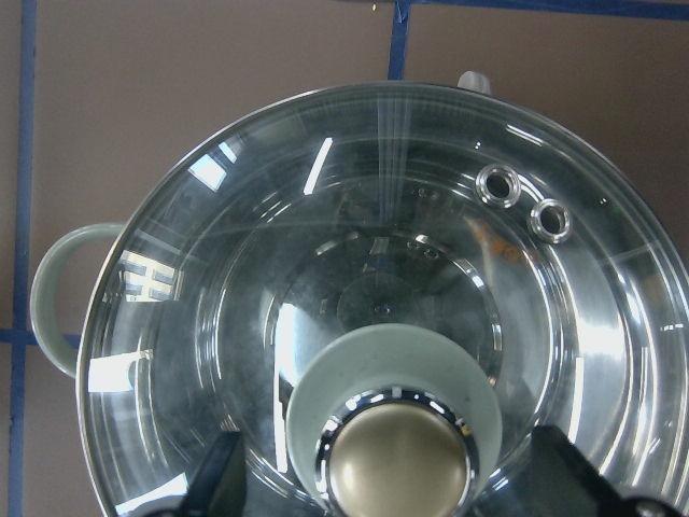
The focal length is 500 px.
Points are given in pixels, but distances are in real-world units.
| spatial distance pixel <634, 36> to pixel <18, 130> | 398 mm |
| camera-nearest of pixel <18, 130> and pixel <481, 489> | Pixel <481, 489> |
| lens-to-pixel <266, 23> distance | 315 mm |
| distance camera to pixel <61, 338> | 218 mm |
| depth reading for pixel <634, 36> | 306 mm |
